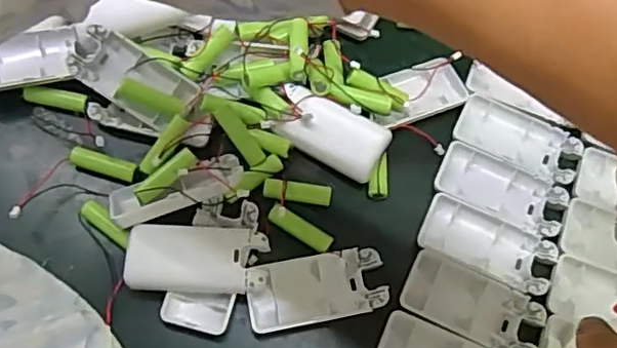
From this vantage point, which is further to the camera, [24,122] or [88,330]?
[24,122]

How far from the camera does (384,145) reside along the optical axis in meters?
0.449

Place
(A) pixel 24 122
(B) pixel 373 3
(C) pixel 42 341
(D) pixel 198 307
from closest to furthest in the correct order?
(B) pixel 373 3 → (C) pixel 42 341 → (D) pixel 198 307 → (A) pixel 24 122

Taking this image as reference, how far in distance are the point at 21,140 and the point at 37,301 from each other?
223 millimetres

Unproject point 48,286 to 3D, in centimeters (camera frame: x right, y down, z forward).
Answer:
(-12.7, 5.5, 29.8)

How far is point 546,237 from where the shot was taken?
44.1cm

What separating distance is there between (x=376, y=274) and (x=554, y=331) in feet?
0.412

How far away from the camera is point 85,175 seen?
46.2 centimetres

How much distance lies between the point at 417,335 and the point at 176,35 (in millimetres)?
295

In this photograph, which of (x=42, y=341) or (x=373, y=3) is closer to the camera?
(x=373, y=3)

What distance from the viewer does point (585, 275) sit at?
43.3 centimetres

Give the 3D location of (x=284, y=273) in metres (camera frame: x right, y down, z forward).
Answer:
(-0.017, 0.070, 0.433)

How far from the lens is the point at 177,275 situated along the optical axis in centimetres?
41.1

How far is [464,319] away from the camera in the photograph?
426mm

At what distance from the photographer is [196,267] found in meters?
0.412

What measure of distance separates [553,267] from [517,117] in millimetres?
122

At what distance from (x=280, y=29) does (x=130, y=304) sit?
236 millimetres

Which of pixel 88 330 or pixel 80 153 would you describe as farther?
pixel 80 153

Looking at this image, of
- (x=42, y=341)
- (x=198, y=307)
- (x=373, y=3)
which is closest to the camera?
(x=373, y=3)

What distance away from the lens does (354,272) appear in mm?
435

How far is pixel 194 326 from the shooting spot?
0.408 meters

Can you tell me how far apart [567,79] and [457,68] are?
33.4 centimetres

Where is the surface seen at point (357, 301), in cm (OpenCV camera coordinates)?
(3.4, 8.9, 42.8)
